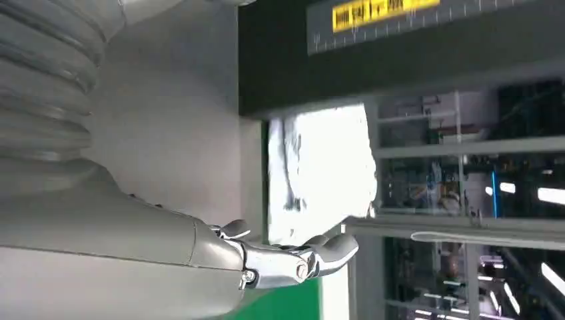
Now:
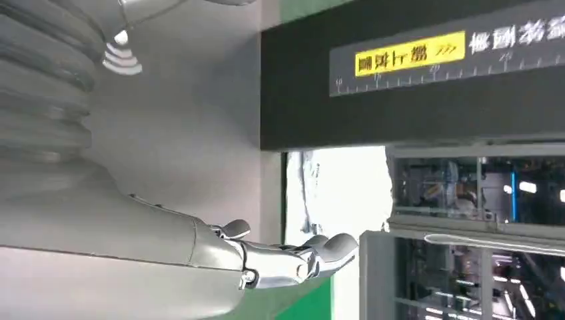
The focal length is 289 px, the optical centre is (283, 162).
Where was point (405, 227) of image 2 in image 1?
[392, 227]
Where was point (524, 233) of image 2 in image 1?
[506, 228]
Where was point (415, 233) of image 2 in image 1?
[402, 232]
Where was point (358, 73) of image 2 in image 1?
[335, 27]
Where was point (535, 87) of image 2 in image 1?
[510, 21]
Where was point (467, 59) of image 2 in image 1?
[442, 3]
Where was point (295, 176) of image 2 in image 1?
[277, 151]
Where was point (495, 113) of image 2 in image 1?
[472, 52]
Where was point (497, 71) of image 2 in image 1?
[472, 11]
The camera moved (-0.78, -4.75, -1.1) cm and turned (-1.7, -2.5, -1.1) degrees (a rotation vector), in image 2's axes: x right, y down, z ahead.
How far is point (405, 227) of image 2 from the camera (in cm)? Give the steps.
Match in image 1: (392, 227)
Lens distortion: small
With the camera's turn undone = (392, 227) rotated by (1.7, 2.5, 1.1) degrees = (405, 221)
Disparity in y = 221 − 227 = -6 px, too small to triangulate
Depth by eye ≈ 209.8 cm
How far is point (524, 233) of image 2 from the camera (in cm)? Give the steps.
Match in image 1: (506, 228)
Lens distortion: small
With the camera's turn undone = (506, 228) rotated by (1.7, 2.5, 1.1) degrees = (524, 226)
Disparity in y = 226 − 233 = -7 px, too small to triangulate
Depth by eye ≈ 174.6 cm
